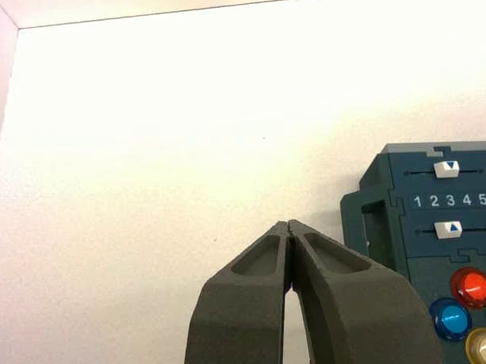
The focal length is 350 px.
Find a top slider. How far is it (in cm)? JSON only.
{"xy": [445, 169], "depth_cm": 31.0}
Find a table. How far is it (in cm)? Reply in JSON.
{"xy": [129, 182], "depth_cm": 41.5}
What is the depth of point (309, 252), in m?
0.10
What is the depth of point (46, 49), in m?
0.50
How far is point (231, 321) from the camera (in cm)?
7.0
